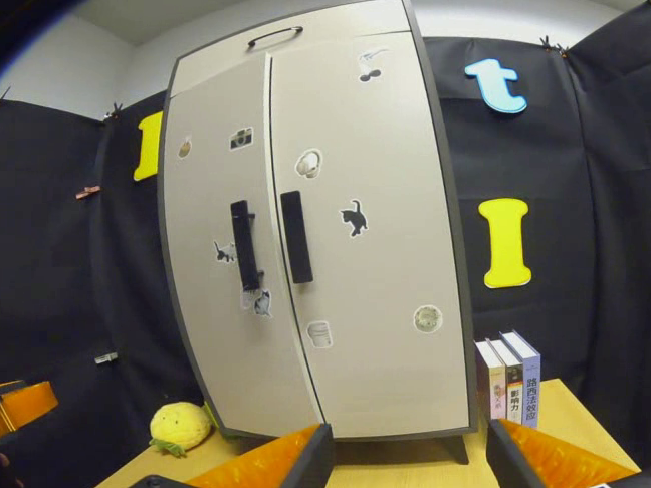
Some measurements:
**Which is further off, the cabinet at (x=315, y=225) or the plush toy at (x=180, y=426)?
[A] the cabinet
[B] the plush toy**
B

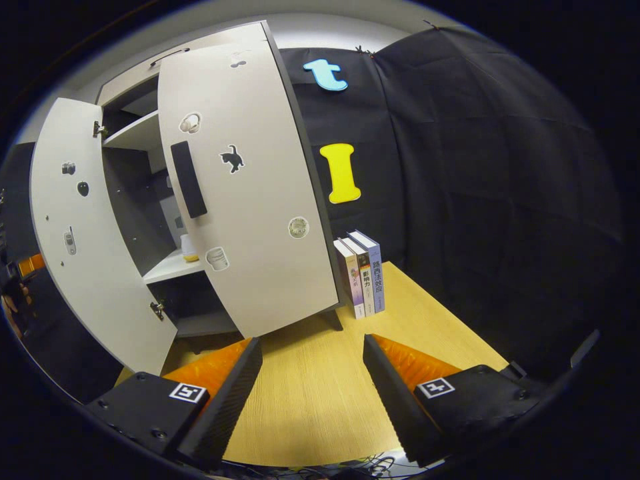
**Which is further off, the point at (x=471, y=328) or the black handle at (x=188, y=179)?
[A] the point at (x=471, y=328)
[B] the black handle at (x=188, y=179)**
A

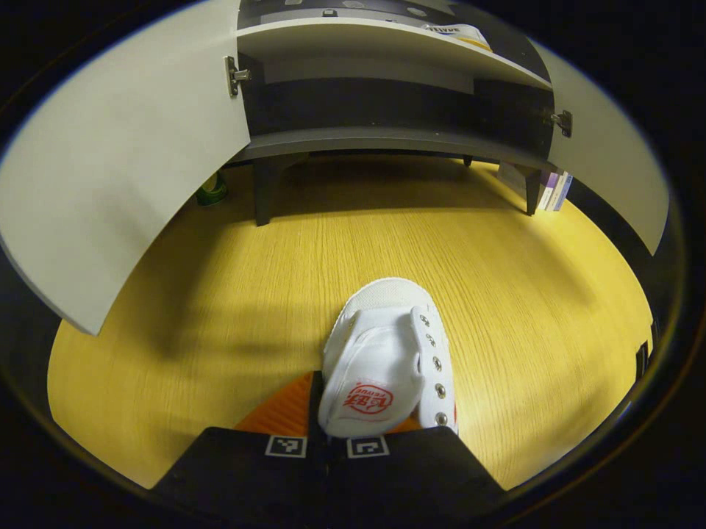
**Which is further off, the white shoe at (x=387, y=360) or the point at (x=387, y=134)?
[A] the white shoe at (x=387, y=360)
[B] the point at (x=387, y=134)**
B

